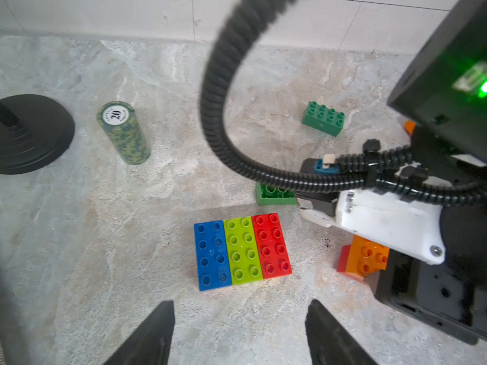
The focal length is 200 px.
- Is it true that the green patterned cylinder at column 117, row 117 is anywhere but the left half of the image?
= no
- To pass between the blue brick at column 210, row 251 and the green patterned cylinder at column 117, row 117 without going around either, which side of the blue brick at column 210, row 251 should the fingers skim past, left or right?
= left
